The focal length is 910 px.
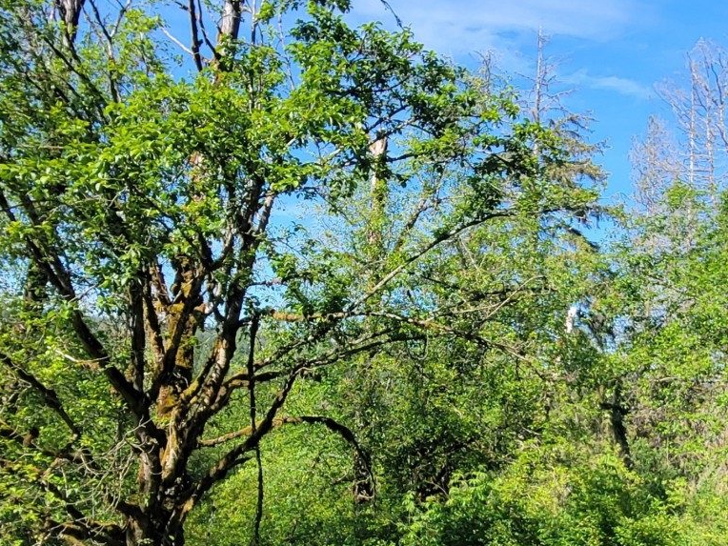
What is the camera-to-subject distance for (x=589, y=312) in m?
14.9

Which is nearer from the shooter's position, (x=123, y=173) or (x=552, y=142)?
(x=123, y=173)

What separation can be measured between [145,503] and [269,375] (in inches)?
68.8

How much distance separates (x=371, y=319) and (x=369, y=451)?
284cm

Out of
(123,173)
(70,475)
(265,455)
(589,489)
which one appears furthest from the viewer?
(265,455)

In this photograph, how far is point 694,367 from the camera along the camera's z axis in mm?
15448

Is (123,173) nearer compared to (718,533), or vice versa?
(123,173)

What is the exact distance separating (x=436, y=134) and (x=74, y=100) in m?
3.59

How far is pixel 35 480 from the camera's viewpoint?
928 centimetres

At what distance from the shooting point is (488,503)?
11.2 meters

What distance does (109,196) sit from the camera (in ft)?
27.4

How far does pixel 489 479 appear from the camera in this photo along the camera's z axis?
37.3ft

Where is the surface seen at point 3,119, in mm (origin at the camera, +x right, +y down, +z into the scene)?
(-3226, -1407, 9178)

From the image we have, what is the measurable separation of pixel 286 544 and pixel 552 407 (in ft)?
14.5

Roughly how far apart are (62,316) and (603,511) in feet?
22.5

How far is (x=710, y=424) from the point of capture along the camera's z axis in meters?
16.7

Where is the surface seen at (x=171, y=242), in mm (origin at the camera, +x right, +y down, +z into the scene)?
(-1589, -257, 8302)

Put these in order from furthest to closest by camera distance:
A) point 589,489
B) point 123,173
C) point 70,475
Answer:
1. point 589,489
2. point 70,475
3. point 123,173

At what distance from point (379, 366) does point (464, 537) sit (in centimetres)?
250

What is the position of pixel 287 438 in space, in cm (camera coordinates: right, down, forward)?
(-105, 246, 1386)

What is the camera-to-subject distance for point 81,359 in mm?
9503

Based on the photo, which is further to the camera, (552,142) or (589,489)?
(589,489)

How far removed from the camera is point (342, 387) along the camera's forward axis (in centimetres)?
1150
